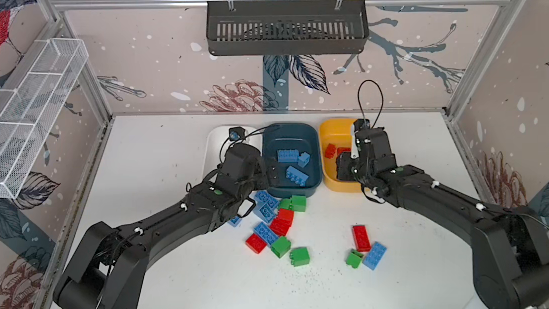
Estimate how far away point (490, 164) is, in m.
1.07
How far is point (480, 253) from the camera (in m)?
0.49
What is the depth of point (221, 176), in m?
0.70
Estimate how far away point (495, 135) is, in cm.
109.8
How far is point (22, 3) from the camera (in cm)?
87.2
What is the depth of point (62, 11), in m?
0.97
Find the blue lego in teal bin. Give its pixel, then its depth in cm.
(285, 154), 109.8 cm
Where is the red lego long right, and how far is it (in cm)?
(362, 244), 91.4 cm
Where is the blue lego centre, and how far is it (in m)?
(263, 229), 0.945 m
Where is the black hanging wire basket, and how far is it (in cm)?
(240, 27), 95.6 cm
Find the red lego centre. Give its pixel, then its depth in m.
(281, 224), 0.950 m
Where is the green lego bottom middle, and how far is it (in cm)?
(282, 245), 90.6 cm
